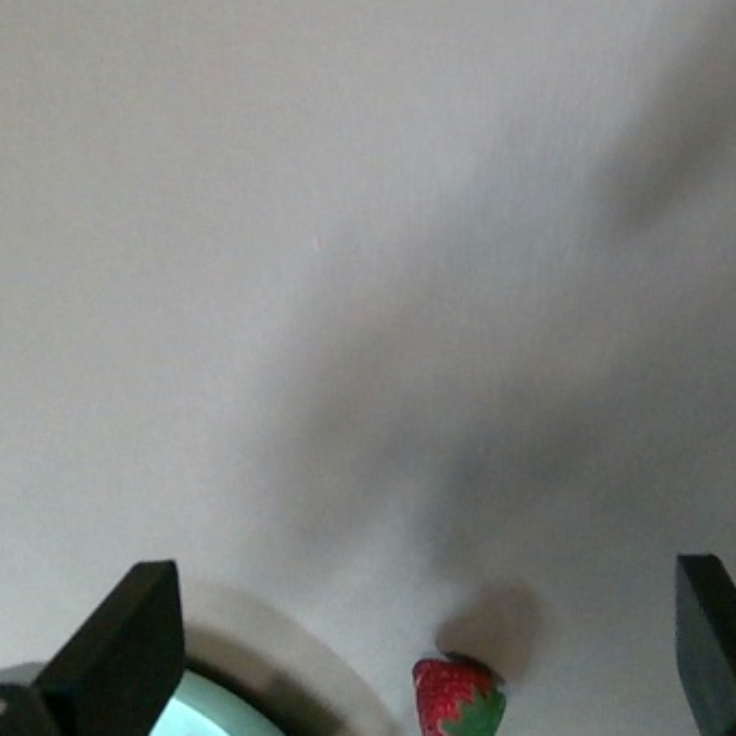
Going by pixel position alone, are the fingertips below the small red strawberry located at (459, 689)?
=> No
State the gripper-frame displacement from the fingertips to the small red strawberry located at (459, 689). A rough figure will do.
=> Right 3 mm, down 109 mm, forward 125 mm
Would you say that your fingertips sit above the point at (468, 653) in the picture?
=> Yes
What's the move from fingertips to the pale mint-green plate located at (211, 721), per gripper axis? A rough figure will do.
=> Left 103 mm, down 155 mm, forward 173 mm
